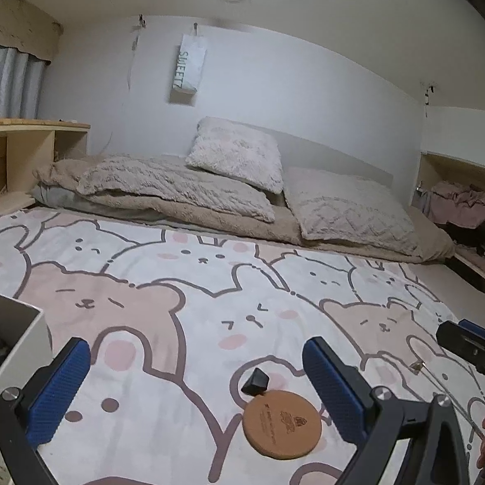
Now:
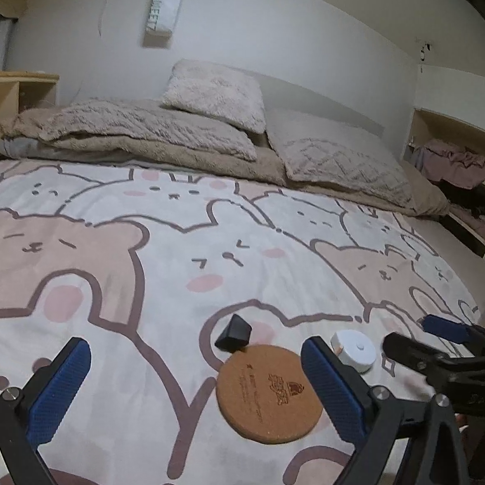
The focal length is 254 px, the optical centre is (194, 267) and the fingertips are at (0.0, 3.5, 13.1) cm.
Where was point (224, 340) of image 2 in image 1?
[248, 387]
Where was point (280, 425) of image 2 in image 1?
[288, 446]
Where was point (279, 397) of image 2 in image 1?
[288, 427]
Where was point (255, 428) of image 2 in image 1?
[270, 448]
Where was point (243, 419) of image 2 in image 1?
[262, 441]
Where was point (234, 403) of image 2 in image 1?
[255, 431]
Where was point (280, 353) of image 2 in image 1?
[289, 396]
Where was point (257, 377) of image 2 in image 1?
[272, 413]
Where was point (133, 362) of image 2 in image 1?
[181, 402]
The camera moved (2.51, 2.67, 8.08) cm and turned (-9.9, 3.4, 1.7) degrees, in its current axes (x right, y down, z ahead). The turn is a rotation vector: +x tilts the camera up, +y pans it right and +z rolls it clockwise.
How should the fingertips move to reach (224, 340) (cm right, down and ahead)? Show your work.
In image 1: (248, 387)
Lens distortion: too large to triangulate
Depth ≈ 22.2 cm
Right of the camera ≈ 2.7 cm
Down from the camera ≈ 6.7 cm
From the fingertips = (right, down, depth) - fingertips = (2.7, 6.7, 22.2) - (0.0, 3.5, 13.1) = (2.7, 3.2, 9.1) cm
Between the fingers? no
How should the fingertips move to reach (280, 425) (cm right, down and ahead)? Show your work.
In image 1: (288, 446)
Lens distortion: too large to triangulate
Depth ≈ 15.8 cm
Right of the camera ≈ 6.5 cm
Down from the camera ≈ 12.0 cm
From the fingertips = (right, down, depth) - fingertips = (6.5, 12.0, 15.8) - (0.0, 3.5, 13.1) = (6.5, 8.5, 2.7) cm
Between the fingers? no
